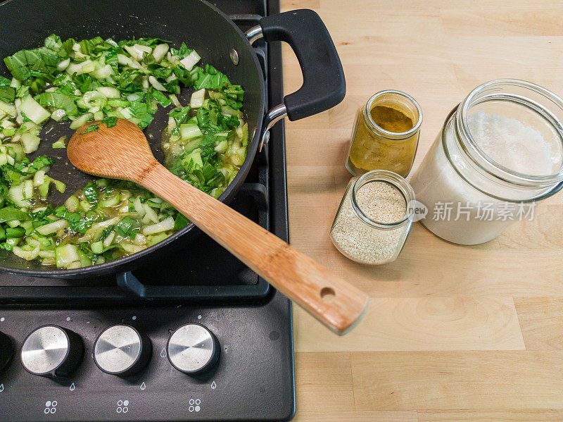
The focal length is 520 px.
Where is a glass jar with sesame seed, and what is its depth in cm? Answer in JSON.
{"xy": [374, 218], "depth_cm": 47.2}
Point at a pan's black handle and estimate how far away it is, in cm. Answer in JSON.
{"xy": [310, 61], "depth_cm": 46.9}
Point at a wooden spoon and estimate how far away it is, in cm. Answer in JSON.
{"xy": [221, 224], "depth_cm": 37.4}
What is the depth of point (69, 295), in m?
0.47
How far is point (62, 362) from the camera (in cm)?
42.0
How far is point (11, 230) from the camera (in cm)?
49.3
